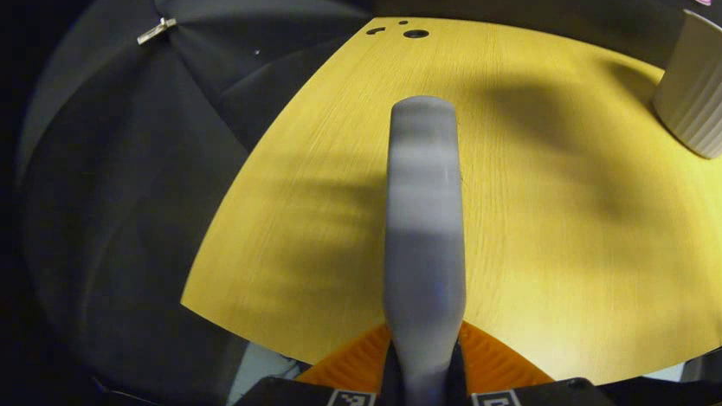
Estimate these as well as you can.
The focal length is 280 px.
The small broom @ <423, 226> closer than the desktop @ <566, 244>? yes
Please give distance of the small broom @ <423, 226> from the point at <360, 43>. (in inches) 19.9 in
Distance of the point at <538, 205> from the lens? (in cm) 22.1 cm
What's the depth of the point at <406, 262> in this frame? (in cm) 10.5 cm
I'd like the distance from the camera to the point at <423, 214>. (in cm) 11.0 cm
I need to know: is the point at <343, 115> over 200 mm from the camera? yes
